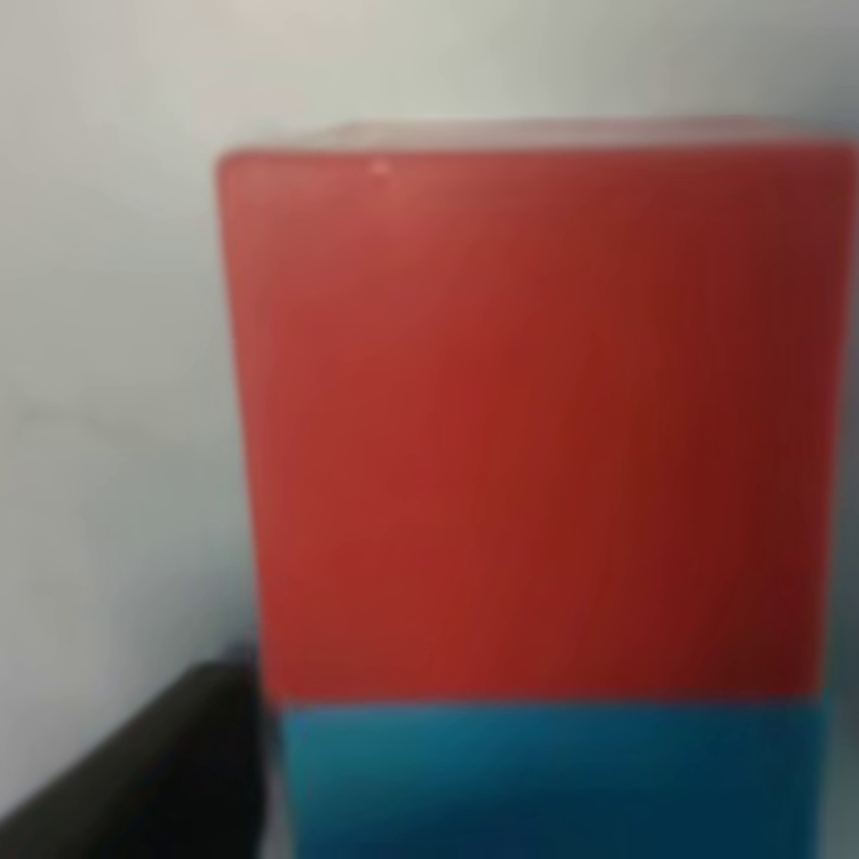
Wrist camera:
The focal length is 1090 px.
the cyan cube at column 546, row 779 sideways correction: 3 mm to the left
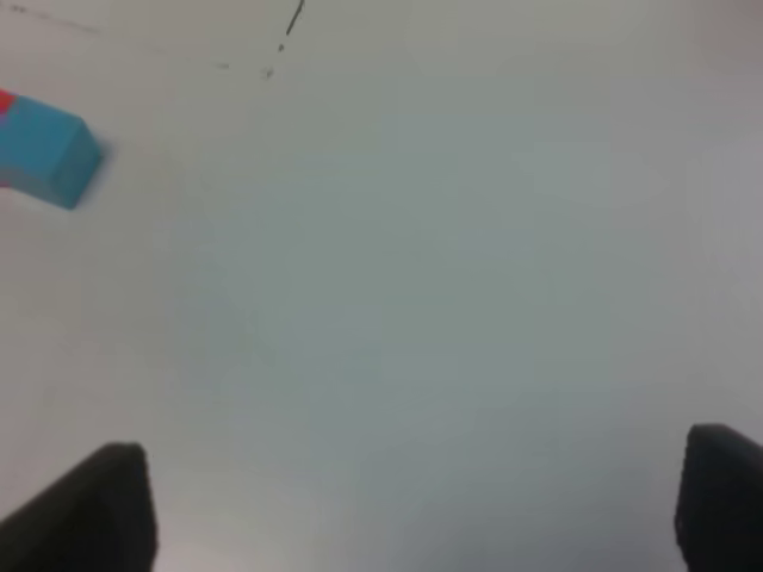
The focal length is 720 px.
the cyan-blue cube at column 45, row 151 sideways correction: 175 mm to the left
